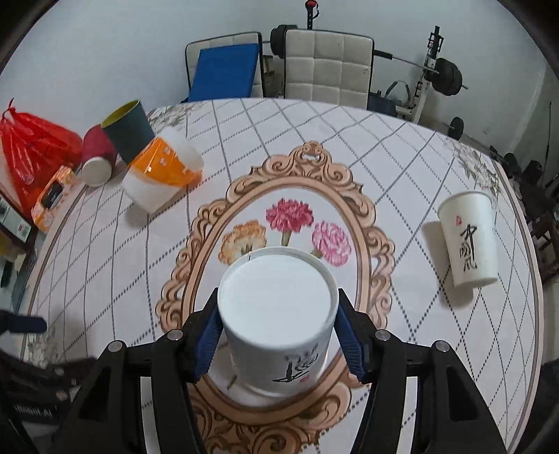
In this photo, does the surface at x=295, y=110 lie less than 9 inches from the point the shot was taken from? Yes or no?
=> no
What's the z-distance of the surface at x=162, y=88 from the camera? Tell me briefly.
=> 29 inches or so.
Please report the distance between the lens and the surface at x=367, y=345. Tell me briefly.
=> 3 inches from the camera.
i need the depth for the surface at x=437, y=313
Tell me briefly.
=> Roughly 6 inches from the viewpoint.
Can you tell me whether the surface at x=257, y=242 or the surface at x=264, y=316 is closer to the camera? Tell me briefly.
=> Should be the surface at x=264, y=316.
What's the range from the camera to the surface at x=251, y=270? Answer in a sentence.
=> I'd estimate 4 inches.
